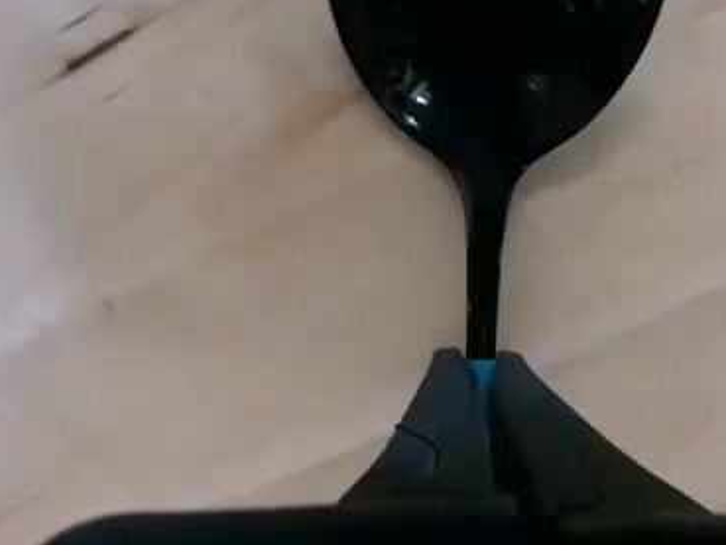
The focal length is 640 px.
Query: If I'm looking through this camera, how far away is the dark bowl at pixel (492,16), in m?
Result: 0.074 meters
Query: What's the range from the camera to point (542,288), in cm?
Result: 9.3 centimeters
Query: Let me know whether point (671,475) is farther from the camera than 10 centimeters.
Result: no
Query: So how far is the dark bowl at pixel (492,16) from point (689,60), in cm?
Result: 2.8 centimeters
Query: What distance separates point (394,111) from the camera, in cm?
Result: 7.8 centimeters
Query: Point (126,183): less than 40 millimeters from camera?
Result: no
